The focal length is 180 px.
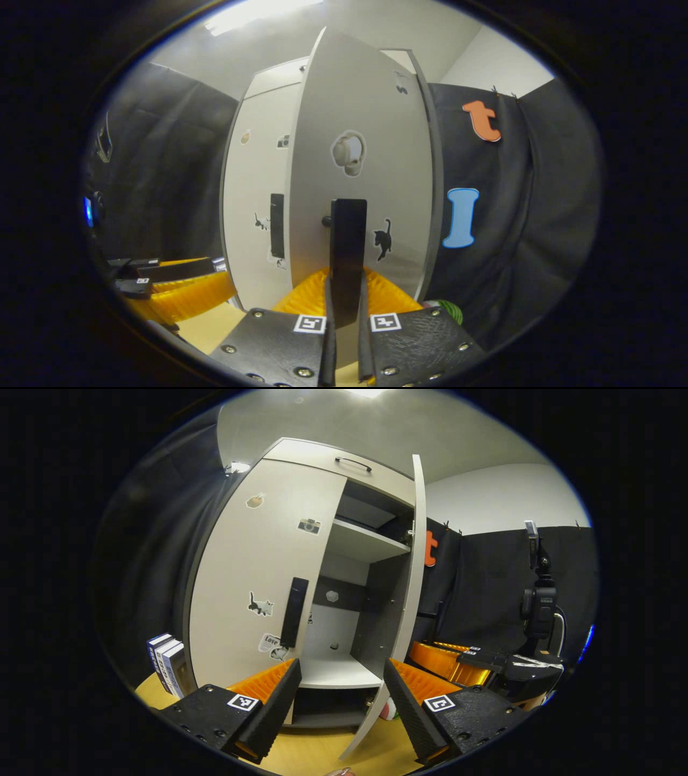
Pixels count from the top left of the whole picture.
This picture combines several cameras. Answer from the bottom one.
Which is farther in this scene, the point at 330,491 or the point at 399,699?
the point at 330,491

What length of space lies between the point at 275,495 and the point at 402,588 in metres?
0.418

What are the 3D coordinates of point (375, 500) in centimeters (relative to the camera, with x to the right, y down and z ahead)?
(9.8, -29.8, 47.4)

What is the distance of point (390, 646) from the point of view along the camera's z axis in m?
0.425

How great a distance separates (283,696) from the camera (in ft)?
0.302

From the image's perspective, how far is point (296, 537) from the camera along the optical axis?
332mm

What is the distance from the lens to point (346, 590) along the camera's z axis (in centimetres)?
69.1

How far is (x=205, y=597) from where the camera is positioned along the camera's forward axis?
0.845 ft

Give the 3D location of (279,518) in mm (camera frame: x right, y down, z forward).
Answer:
(-134, -162, 322)

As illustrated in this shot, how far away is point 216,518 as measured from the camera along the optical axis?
265 millimetres

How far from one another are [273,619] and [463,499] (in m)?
1.994

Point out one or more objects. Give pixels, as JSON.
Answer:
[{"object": "stand", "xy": [538, 604]}, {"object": "yellow floor", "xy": [317, 755]}]

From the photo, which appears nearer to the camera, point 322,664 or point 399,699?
point 399,699

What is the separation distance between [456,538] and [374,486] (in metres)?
1.113

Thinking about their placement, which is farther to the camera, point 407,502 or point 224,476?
point 224,476

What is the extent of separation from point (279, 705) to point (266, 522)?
1.147 feet

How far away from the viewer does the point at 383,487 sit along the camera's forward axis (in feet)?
1.373

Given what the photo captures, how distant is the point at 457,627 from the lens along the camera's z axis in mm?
994
